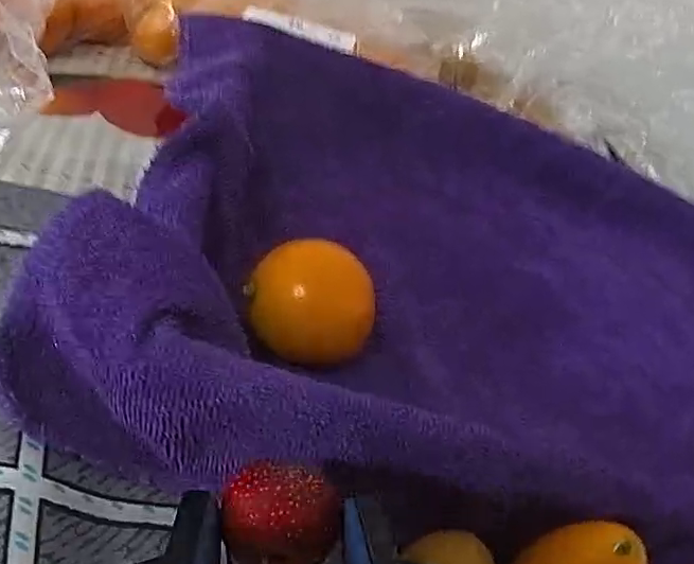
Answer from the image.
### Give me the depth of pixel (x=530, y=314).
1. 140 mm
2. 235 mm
2.

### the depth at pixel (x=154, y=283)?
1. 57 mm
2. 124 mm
2.

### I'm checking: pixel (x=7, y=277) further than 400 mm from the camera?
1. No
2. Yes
1.

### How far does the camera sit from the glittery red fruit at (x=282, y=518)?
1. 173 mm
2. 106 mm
2.

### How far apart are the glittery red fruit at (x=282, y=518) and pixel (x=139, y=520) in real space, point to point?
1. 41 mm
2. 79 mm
1.

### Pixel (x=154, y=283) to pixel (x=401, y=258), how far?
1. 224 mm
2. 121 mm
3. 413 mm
2.

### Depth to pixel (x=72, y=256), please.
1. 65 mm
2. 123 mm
2.

